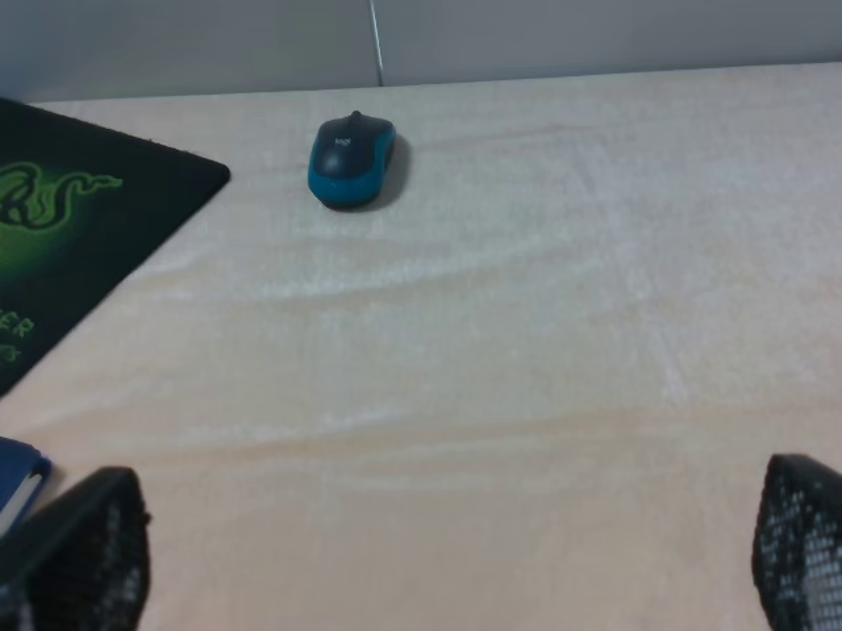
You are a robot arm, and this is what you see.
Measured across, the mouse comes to 0.053 m.
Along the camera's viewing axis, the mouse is 0.546 m out.
